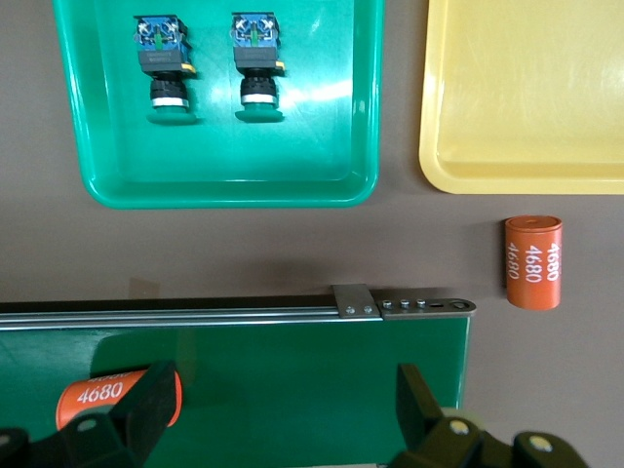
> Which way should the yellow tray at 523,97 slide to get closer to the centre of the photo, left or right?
Left
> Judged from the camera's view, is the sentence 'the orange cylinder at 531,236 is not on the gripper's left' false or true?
True
